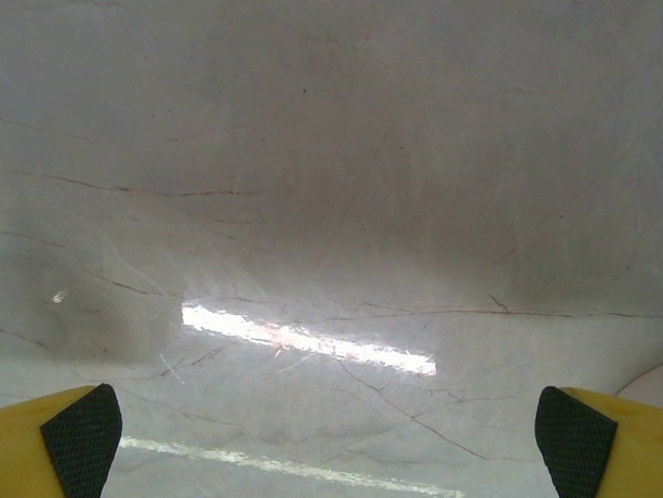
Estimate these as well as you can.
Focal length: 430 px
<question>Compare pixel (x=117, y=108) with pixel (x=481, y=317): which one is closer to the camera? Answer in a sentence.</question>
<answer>Between pixel (x=117, y=108) and pixel (x=481, y=317), the one closer to the camera is pixel (x=117, y=108).</answer>
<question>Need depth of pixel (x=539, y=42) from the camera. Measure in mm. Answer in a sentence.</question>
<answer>The range from the camera to pixel (x=539, y=42) is 87mm.</answer>
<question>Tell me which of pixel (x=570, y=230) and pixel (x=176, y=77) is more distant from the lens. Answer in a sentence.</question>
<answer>Ranking pixel (x=570, y=230) and pixel (x=176, y=77) by depth, the farther comes out as pixel (x=570, y=230).</answer>
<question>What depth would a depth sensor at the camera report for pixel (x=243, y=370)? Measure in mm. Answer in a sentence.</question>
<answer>The z-distance from the camera to pixel (x=243, y=370) is 109mm.</answer>
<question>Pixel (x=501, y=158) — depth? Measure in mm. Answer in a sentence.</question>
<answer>From the lens, pixel (x=501, y=158) is about 95mm away.</answer>
